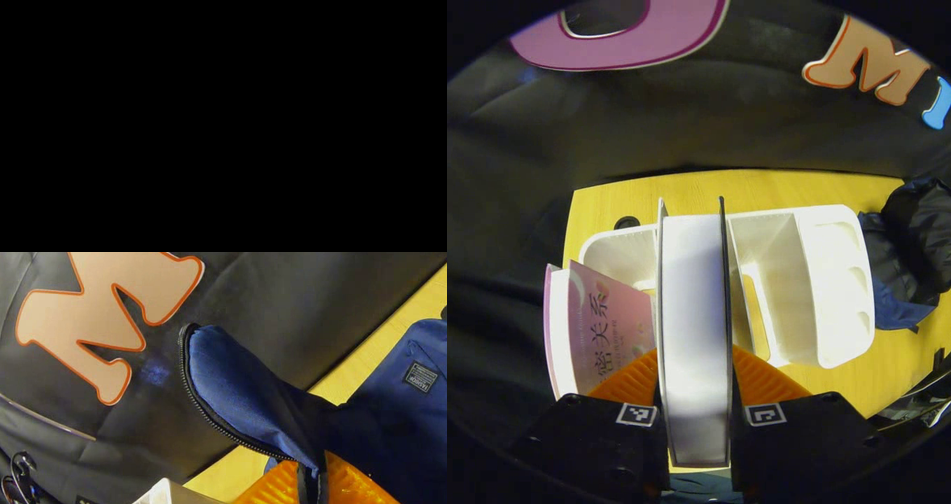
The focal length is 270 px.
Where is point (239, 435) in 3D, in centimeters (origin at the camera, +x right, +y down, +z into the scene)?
(0.7, 3.4, 13.1)

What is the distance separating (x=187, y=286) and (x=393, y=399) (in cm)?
36.7

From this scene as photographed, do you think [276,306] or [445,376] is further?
[276,306]

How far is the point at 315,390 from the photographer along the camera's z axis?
0.51 meters

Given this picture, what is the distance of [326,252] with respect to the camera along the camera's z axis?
1.179 ft

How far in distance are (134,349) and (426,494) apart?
1.609 feet

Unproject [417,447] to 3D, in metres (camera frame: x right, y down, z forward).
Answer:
(0.183, 0.088, 0.195)

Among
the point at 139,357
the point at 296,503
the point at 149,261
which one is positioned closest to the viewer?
the point at 296,503

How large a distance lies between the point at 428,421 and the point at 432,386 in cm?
4.7

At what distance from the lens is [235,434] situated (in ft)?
0.43

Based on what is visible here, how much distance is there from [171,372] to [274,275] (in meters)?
0.28

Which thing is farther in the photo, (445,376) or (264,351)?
(264,351)

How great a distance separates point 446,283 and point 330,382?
0.33 m

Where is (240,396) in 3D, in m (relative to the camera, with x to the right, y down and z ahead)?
(0.008, 0.010, 0.127)

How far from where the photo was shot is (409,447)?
0.663 feet

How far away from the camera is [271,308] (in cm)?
42.6

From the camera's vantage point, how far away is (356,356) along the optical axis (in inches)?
17.72

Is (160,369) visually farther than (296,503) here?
Yes

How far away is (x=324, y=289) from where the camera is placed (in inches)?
15.69

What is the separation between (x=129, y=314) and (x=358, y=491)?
44.4cm

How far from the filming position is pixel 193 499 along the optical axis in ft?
1.20

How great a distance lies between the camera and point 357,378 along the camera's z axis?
0.41 metres

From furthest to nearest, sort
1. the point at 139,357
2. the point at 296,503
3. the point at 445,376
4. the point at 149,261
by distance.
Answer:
the point at 139,357, the point at 149,261, the point at 445,376, the point at 296,503
